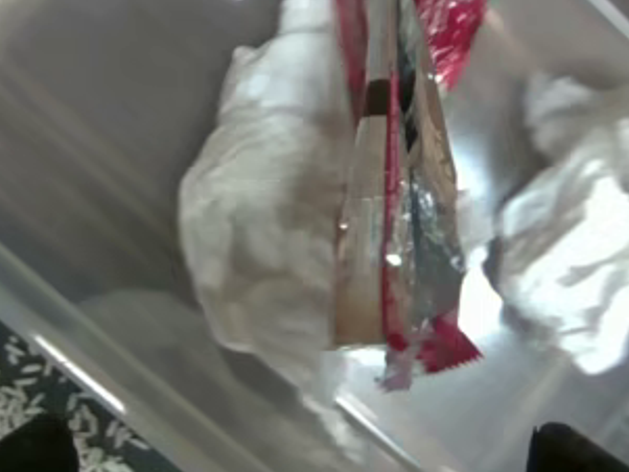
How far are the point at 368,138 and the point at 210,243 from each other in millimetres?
55

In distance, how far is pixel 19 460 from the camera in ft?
0.256

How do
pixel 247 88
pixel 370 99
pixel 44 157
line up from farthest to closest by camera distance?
pixel 44 157 → pixel 247 88 → pixel 370 99

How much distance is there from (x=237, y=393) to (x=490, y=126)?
0.123 meters

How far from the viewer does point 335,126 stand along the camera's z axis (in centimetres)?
19.5

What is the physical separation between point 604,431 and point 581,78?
0.122 meters

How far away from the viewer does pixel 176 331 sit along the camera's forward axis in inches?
8.77

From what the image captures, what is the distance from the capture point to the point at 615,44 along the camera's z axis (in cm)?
23.0

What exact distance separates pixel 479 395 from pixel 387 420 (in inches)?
1.28

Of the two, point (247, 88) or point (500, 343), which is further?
point (500, 343)

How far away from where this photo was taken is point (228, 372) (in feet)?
0.740

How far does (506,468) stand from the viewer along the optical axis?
0.236 metres

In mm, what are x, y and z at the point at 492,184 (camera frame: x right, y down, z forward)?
(60, -17, 230)

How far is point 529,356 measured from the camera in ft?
0.771

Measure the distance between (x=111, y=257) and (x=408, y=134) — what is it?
10.7 cm

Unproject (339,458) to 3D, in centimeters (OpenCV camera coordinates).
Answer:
(0.8, 7.5, 23.1)

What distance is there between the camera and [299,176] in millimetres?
190

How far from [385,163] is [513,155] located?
0.082 meters

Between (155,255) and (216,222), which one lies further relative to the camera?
(155,255)

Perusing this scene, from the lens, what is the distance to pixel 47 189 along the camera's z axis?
216mm

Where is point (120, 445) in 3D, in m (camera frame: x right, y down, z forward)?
(-0.063, 0.068, 0.222)

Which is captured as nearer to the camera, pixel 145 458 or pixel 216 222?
pixel 216 222

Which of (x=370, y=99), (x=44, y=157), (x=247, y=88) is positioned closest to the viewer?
(x=370, y=99)
